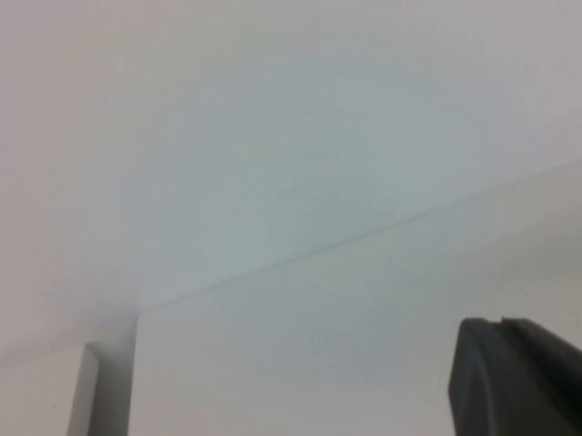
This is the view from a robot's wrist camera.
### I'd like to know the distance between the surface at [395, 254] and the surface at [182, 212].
8.5 in

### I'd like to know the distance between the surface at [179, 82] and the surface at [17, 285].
10.9 in

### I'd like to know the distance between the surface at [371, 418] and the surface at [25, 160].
14.2 in

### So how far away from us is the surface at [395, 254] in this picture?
22.0 in

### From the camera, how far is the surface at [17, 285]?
22.1 in

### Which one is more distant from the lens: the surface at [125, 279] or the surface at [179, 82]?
the surface at [125, 279]

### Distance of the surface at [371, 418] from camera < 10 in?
no

